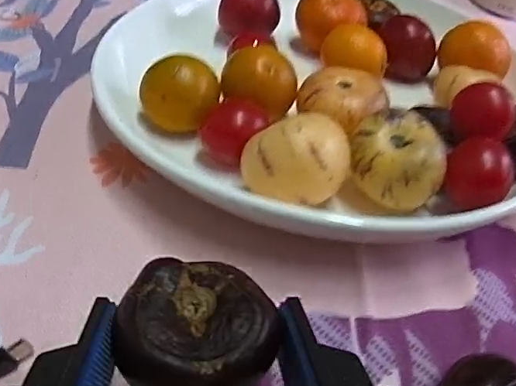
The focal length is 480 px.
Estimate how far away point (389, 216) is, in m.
0.179
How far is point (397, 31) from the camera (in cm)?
24.9
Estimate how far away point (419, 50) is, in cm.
24.6
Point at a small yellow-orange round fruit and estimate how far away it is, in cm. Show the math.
Position in the image: (178, 91)
Edge pixels: (154, 124), (201, 61)
Size in the image = √((201 − 154)² + (124 − 61)²) = 79 px
Actual size ≈ 3.6 cm
Depth = focal length × actual size ÷ size in the image = 480 × 3.6 ÷ 79 = 21.9 cm
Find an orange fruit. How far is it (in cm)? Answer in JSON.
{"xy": [475, 42], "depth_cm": 22.2}
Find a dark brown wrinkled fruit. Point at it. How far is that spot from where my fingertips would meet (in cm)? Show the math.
Where the fingertips would meet: pixel (195, 320), depth ≈ 13.1 cm
Dark brown wrinkled fruit: pixel (195, 336), depth ≈ 10.5 cm
Forward = object depth − fingertip depth = 10.5 − 13.1 = -2.6 cm
Right of the fingertips ≈ 0.0 cm
Down from the fingertips ≈ -0.3 cm
Total distance = √(forward² + right² + down²) = √((-2.6)² + 0.0² + (-0.3)²) = 2.6 cm
